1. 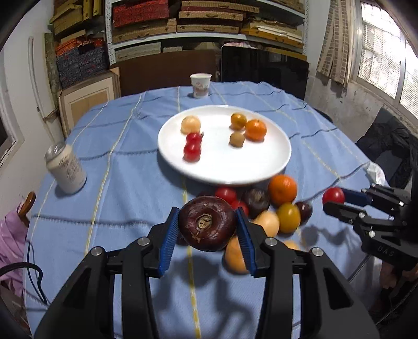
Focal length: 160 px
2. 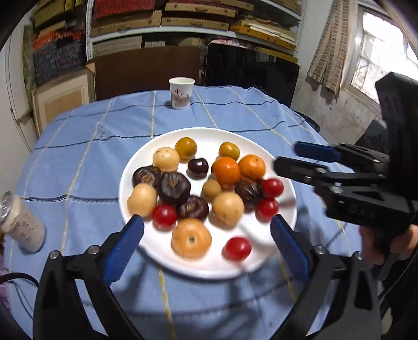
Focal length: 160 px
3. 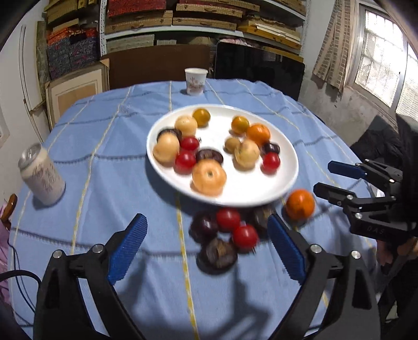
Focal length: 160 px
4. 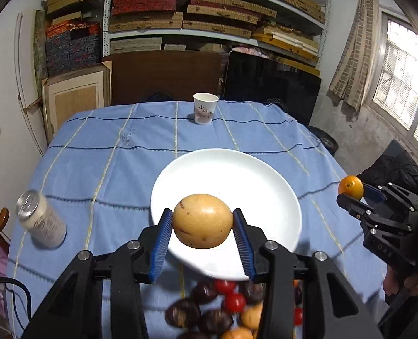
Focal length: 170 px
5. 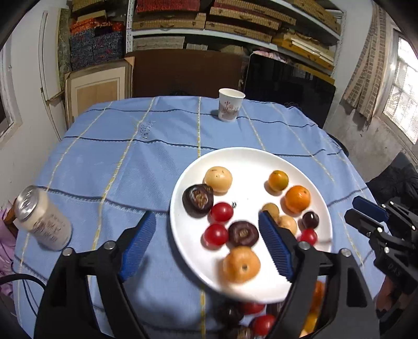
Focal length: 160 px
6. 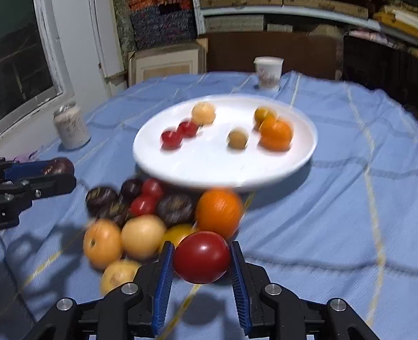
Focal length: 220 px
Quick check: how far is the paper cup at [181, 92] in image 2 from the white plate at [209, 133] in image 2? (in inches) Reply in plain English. Approximately 7.1 inches.
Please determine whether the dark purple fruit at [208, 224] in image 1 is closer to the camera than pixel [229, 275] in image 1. Yes
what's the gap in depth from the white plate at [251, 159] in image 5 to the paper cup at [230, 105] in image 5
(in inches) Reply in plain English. It's 4.0 inches deeper.
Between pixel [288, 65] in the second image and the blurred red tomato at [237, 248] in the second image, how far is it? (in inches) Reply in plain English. approx 66.1 inches
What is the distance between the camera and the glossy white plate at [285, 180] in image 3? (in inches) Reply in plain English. Roughly 8.8 inches.
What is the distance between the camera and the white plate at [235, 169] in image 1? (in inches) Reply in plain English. Roughly 10.5 inches.
